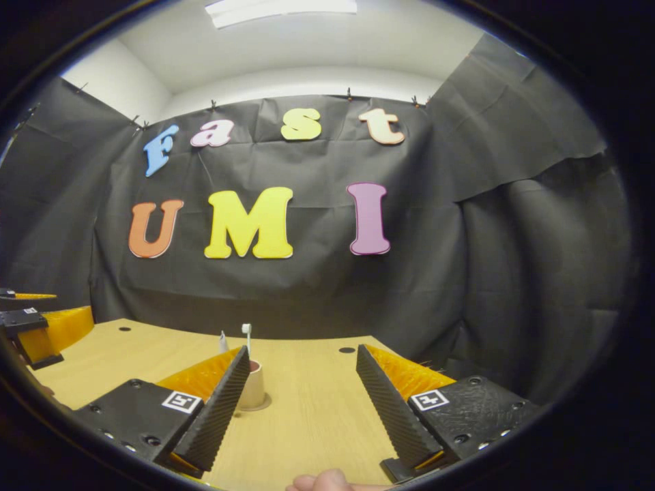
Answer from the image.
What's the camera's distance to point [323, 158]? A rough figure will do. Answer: 34 in.
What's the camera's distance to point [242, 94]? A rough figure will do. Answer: 38 in.
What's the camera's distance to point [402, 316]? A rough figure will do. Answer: 30 in.
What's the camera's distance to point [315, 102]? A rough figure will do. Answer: 37 in.
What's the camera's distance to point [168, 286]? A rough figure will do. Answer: 28 in.
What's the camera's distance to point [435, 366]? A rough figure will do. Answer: 29 in.
